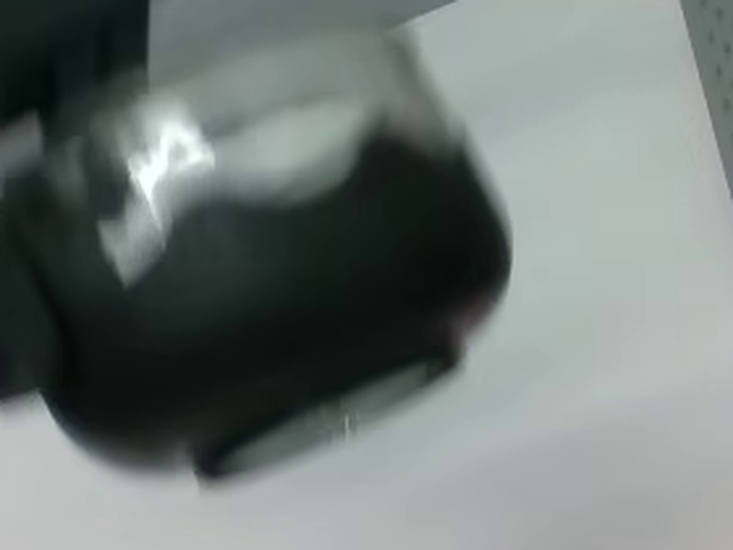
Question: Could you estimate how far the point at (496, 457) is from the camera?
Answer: 0.454 meters, roughly.

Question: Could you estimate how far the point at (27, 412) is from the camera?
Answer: 0.539 meters, roughly.

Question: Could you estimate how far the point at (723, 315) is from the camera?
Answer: 0.475 meters, roughly.

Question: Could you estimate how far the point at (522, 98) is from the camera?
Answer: 0.620 meters, roughly.

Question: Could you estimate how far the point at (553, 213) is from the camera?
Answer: 0.546 meters, roughly.

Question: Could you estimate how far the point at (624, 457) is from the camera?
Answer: 0.440 meters, roughly.

